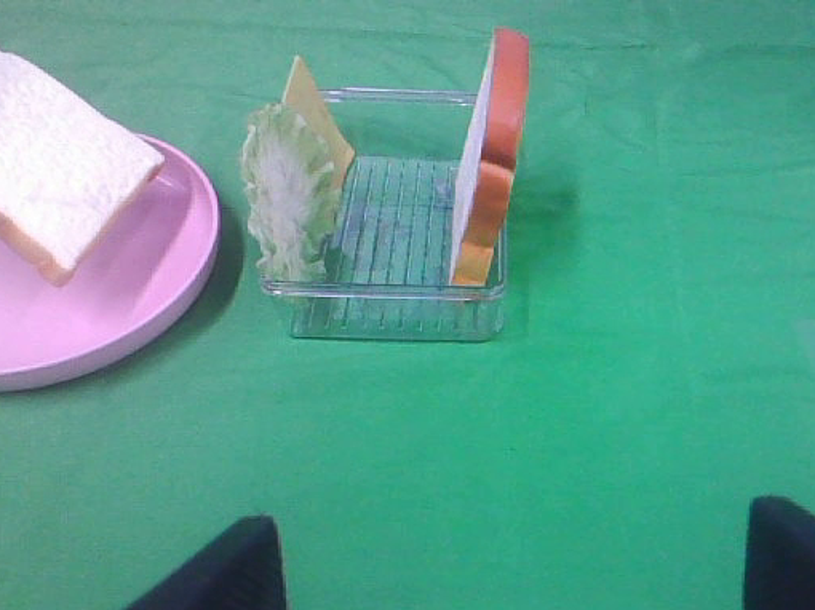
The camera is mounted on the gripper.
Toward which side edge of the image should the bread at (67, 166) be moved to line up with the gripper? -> right
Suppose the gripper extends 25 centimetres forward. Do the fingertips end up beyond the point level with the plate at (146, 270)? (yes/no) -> no
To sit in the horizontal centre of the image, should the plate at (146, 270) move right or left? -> right
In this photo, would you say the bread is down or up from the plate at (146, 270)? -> up
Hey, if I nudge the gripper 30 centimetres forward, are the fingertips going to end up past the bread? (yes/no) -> no
